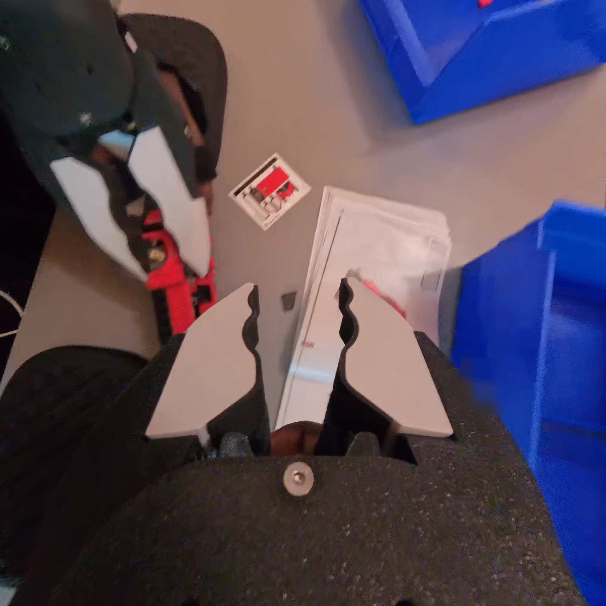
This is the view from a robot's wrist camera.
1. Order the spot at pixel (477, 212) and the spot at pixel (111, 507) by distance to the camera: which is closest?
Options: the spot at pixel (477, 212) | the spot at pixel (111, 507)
the spot at pixel (111, 507)
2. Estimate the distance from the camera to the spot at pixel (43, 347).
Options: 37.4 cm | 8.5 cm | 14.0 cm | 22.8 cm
22.8 cm
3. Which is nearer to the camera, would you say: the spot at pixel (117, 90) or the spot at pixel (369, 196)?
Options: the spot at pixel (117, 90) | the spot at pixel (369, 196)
the spot at pixel (117, 90)
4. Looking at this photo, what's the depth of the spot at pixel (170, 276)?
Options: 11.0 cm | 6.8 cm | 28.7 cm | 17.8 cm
17.8 cm
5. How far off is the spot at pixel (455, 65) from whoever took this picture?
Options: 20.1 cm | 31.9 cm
20.1 cm
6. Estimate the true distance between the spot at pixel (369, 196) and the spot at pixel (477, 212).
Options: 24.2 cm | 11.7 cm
11.7 cm
